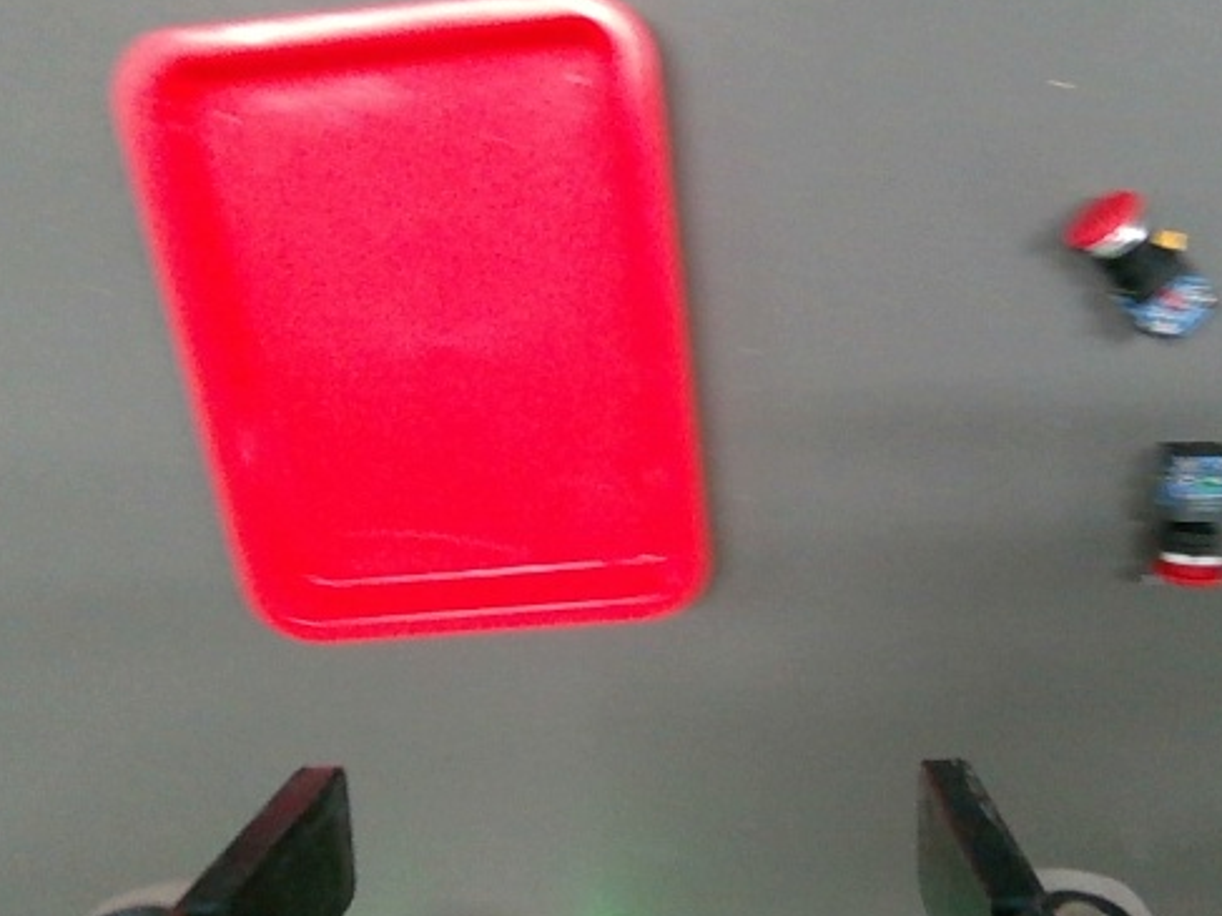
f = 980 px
Prompt: I'm about to grab the red tray. How wide is it? Answer in cm. Answer in a sentence.
Response: Edge to edge, the red tray spans 27.3 cm.

Prompt: How far away from the viewer does the red tray sit? Answer in cm. Answer in a sentence.
Response: Looking through the camera, the red tray is about 53.6 cm away.

